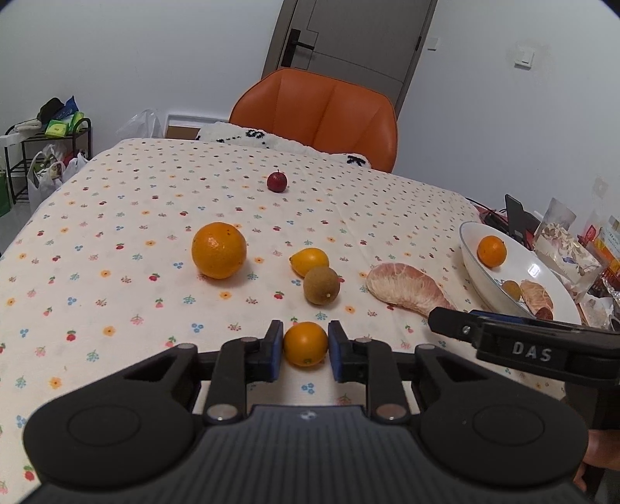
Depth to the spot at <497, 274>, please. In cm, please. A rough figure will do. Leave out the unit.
31

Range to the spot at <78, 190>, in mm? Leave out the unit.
228

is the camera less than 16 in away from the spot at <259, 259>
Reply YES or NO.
YES

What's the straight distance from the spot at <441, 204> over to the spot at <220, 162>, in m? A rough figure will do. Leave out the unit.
0.37

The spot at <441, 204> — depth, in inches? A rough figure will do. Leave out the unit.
19

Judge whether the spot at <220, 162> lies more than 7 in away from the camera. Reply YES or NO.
YES

